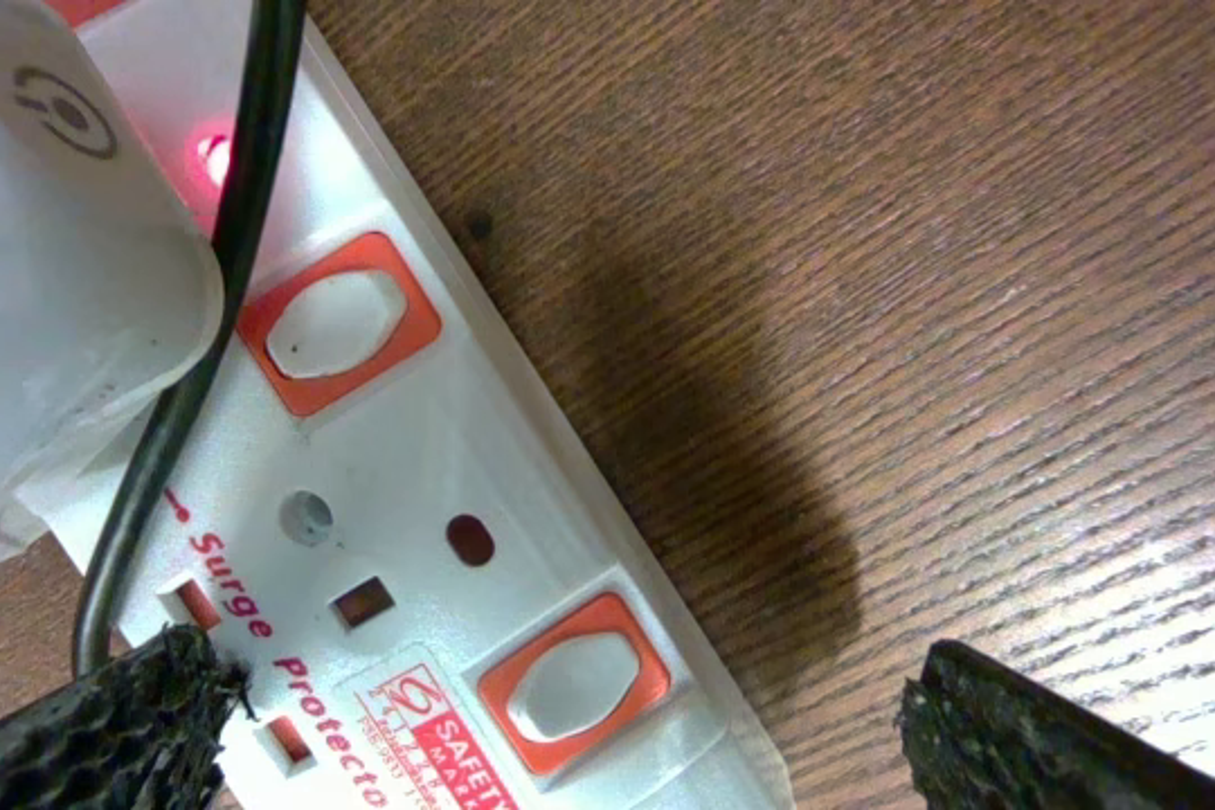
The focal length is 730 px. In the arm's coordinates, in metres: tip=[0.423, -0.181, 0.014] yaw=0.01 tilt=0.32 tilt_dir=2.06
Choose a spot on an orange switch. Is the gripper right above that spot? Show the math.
Orange switch: pixel (570, 673)
Where the gripper would land: (572, 670)
Offset right in the picture ≈ 0.000 m
Offset up in the picture ≈ 0.001 m
Picture right, in the arm's axes = (cos(yaw), sin(yaw)) = (cos(0.01), sin(0.01)) = (1.000, 0.010)
Picture up, in the arm's axes = (-sin(yaw), cos(yaw)) = (-0.010, 1.000)
Move = offset right · picture right + offset up · picture up = 0.000 · (1.000, 0.010) + 0.001 · (-0.010, 1.000) = (0.000, 0.001) m
New position = tip + move = (0.423, -0.181) + (0.000, 0.001) = (0.423, -0.180) m
Distance to move = √(0.000² + 0.001²) = 0.001 m
Lined up (within 0.02 m)? 0.001 < 0.02, so yes
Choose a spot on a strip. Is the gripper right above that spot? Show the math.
Strip: pixel (424, 518)
Where the gripper would land: (572, 670)
Offset right in the picture ≈ -0.018 m
Offset up in the picture ≈ 0.020 m
Picture right, in the arm's axes = (cos(yaw), sin(yaw)) = (cos(0.01), sin(0.01)) = (1.000, 0.010)
Picture up, in the arm's axes = (-sin(yaw), cos(yaw)) = (-0.010, 1.000)
Move = offset right · picture right + offset up · picture up = -0.018 · (1.000, 0.010) + 0.020 · (-0.010, 1.000) = (-0.018, 0.020) m
New position = tip + move = (0.423, -0.181) + (-0.018, 0.020) = (0.405, -0.161) m
Distance to move = √((-0.018)² + 0.020²) = 0.027 m
Lined up (within 0.02 m)? 0.027 ≥ 0.02, so no
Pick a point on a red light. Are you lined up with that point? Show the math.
Red light: pixel (210, 156)
Where the gripper would land: (572, 670)
Offset right in the picture ≈ -0.044 m
Offset up in the picture ≈ 0.064 m
Picture right, in the arm's axes = (cos(yaw), sin(yaw)) = (cos(0.01), sin(0.01)) = (1.000, 0.010)
Picture up, in the arm's axes = (-sin(yaw), cos(yaw)) = (-0.010, 1.000)
Move = offset right · picture right + offset up · picture up = -0.044 · (1.000, 0.010) + 0.064 · (-0.010, 1.000) = (-0.045, 0.064) m
New position = tip + move = (0.423, -0.181) + (-0.045, 0.064) = (0.378, -0.117) m
Distance to move = √((-0.045)² + 0.064²) = 0.078 m
Lined up (within 0.02 m)? 0.078 ≥ 0.02, so no
